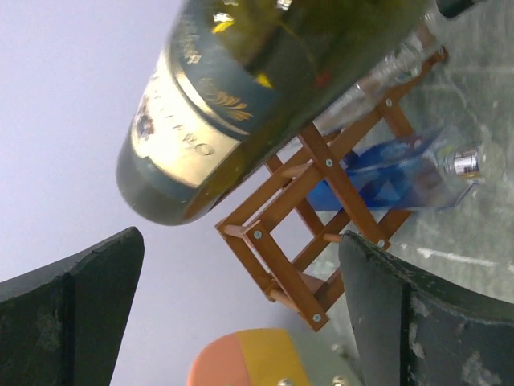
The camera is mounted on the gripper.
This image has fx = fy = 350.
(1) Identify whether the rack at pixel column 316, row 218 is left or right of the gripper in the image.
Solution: Pretty sure it's right.
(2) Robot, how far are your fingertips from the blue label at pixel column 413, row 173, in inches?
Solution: 9.1 inches from the fingertips.
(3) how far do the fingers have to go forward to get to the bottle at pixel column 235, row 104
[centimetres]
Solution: About 3.0 centimetres.
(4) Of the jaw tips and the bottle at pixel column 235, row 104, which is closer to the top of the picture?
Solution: The bottle at pixel column 235, row 104 is nearer the top of the picture than the jaw tips.
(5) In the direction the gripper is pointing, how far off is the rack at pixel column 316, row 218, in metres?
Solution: Something like 0.197 metres.
